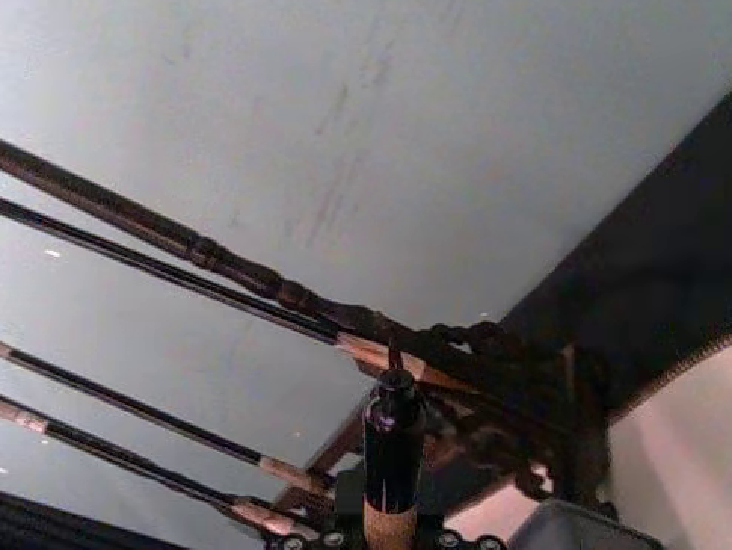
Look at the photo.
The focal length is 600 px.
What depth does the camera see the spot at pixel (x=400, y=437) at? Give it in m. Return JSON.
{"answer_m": 0.121}
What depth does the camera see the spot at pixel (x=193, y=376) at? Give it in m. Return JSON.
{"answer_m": 0.617}
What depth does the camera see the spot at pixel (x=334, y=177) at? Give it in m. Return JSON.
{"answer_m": 0.406}
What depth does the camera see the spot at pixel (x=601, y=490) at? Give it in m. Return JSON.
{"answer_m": 0.256}
